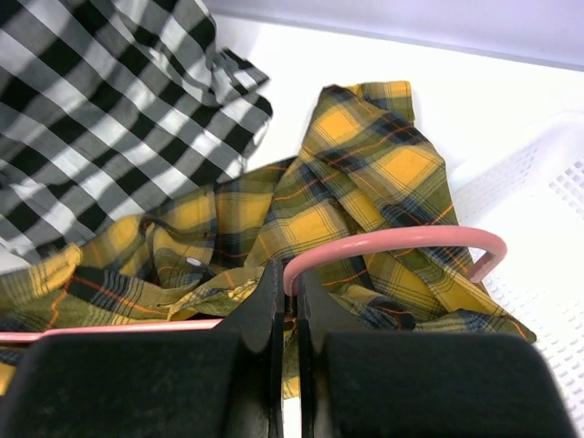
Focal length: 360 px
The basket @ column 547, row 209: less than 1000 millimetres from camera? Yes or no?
Yes.
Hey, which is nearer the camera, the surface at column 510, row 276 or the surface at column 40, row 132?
The surface at column 510, row 276.
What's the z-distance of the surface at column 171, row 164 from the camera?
About 552 millimetres from the camera.
